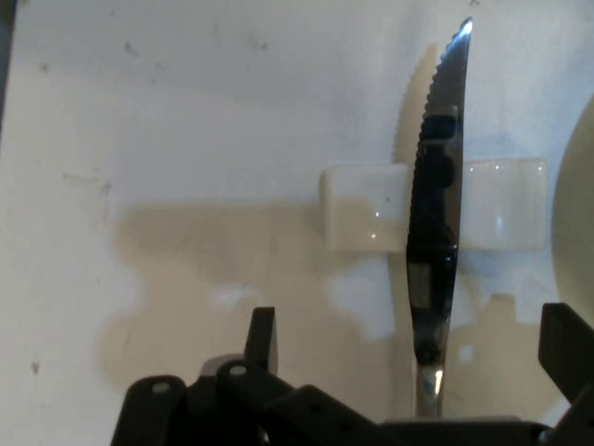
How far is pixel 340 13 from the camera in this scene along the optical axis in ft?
0.73

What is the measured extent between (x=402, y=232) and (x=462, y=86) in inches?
2.09

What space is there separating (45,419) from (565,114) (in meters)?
0.23

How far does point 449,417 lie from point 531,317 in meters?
0.05

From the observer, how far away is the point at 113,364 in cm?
23.6

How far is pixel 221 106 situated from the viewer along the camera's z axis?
0.23 m

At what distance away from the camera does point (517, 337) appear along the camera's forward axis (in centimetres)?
22.3

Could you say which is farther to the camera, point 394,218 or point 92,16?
point 92,16

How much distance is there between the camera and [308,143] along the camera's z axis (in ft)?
0.74

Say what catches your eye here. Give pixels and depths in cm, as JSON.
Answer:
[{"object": "knife", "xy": [435, 209], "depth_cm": 20.0}]

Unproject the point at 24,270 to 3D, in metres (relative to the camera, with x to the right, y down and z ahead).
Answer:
(-0.108, 0.019, 0.237)

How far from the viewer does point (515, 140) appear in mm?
219

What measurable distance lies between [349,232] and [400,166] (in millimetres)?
29

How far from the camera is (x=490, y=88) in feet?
0.72

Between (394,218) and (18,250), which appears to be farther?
(18,250)

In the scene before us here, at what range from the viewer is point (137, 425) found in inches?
4.26

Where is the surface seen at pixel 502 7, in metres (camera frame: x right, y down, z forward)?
(0.075, -0.079, 0.218)
